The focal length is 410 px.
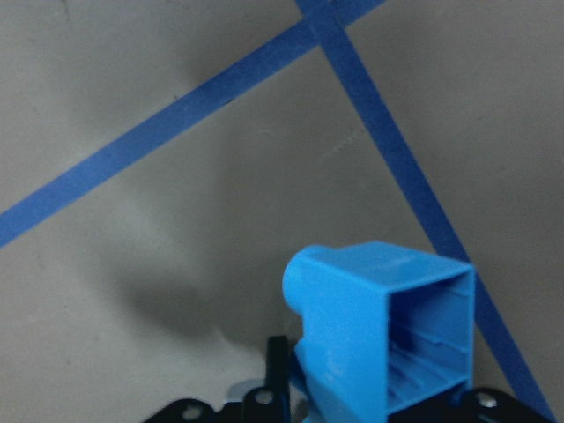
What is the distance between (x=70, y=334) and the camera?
0.15m

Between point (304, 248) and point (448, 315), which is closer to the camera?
point (448, 315)

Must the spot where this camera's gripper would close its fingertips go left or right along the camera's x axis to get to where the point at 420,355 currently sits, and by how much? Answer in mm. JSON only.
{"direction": "right", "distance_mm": 30}

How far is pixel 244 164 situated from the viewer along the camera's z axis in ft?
0.48

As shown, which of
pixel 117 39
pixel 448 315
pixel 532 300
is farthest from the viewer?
pixel 532 300

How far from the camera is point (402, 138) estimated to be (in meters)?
0.15

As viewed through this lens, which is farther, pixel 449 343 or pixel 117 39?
pixel 117 39

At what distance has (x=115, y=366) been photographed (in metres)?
0.16

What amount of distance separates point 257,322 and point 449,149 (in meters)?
0.10

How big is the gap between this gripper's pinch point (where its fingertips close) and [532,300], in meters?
0.09

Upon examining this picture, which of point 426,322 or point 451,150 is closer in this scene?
point 426,322

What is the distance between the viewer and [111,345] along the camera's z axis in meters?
0.15

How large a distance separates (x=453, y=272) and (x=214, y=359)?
8.2 centimetres

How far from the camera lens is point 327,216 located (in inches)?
6.00

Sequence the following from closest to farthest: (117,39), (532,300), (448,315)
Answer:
(448,315), (117,39), (532,300)

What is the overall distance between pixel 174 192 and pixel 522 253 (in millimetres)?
135

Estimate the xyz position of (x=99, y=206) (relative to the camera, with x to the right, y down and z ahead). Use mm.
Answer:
(-66, -2, 147)

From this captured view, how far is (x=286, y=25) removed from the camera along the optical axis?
0.14 metres

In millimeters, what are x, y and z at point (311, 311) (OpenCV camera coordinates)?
(8, 29, 122)

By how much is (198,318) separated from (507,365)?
0.13 meters

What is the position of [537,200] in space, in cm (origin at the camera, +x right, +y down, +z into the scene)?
(9.7, -0.5, 15.6)

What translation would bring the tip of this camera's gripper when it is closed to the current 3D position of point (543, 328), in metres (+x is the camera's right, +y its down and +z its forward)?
(0.093, -0.011, 0.005)

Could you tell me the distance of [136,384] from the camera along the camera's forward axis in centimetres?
15.8

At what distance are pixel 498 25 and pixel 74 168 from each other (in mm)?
158

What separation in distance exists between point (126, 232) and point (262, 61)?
0.256 ft

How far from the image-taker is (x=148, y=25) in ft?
0.45
